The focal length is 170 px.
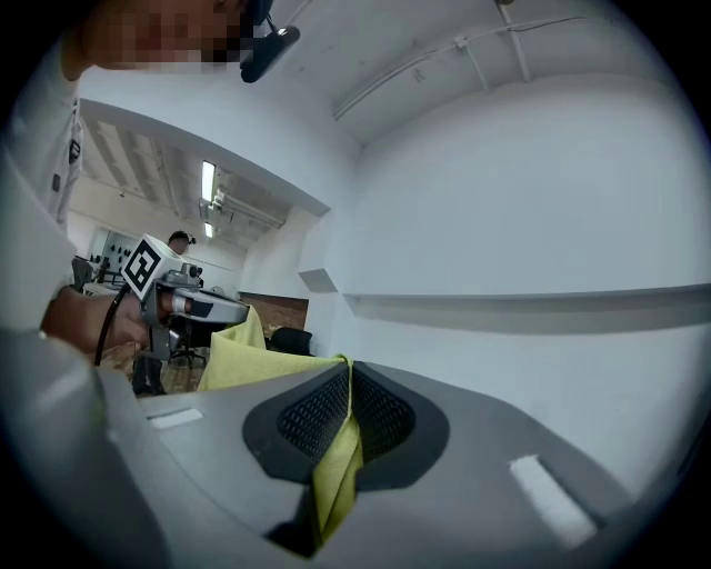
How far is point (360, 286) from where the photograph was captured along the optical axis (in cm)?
110.4

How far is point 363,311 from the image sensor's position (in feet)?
4.058

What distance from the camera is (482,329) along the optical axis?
666 millimetres

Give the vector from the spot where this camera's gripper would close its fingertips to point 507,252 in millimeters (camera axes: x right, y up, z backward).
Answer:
(640, 171, -441)

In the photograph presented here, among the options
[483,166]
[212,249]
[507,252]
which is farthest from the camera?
[212,249]

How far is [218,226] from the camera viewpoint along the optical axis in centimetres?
357.5

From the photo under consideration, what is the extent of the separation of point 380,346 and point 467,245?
784 mm

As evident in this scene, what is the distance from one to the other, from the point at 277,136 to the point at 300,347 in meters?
1.586

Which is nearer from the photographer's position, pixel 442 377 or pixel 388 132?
pixel 442 377

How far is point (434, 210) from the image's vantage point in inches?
33.19

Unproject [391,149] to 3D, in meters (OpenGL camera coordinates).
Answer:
(0.335, 1.186, -1.260)

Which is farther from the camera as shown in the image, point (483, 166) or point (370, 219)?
point (370, 219)

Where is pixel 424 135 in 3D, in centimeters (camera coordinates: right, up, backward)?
(56.0, 116.3, -102.1)

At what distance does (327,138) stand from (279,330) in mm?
1769

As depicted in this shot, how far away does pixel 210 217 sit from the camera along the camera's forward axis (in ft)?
10.187

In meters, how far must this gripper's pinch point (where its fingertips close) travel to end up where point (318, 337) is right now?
1.228

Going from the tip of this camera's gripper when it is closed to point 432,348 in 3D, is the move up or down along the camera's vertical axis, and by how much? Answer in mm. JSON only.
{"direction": "down", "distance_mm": 307}

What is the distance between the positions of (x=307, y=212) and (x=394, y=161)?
1.583m

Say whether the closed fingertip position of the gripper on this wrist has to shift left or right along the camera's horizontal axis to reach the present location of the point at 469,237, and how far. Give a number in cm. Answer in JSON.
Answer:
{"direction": "right", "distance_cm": 54.4}

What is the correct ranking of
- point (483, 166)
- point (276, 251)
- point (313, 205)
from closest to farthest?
point (483, 166)
point (313, 205)
point (276, 251)

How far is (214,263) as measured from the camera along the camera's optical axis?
5.275 m

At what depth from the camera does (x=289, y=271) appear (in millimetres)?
2229

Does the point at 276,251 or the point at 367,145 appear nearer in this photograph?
the point at 367,145

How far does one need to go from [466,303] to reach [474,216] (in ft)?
1.433

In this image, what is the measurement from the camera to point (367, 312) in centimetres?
121.1

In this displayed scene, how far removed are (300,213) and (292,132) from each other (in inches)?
62.38

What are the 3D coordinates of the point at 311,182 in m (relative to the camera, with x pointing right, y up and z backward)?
(-0.333, 0.770, -1.178)
